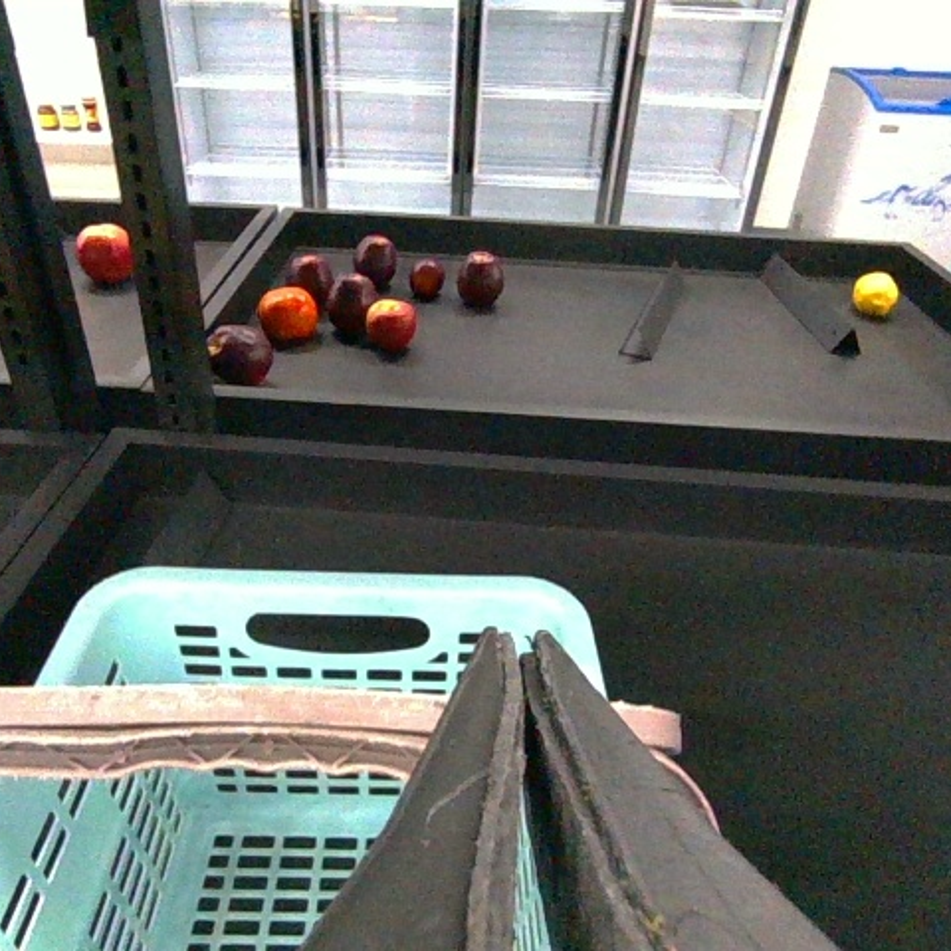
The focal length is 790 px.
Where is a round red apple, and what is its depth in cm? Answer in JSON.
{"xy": [393, 317], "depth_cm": 115.5}
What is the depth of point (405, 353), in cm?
119.2
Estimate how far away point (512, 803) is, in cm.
7.1
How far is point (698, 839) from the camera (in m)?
0.064
